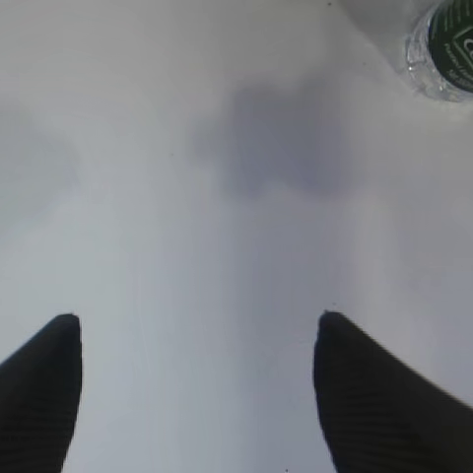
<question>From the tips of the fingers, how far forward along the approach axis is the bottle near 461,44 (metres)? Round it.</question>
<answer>0.16 metres</answer>
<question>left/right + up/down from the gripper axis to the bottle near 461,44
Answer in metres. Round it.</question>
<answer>0.13 metres right, 0.07 metres up</answer>
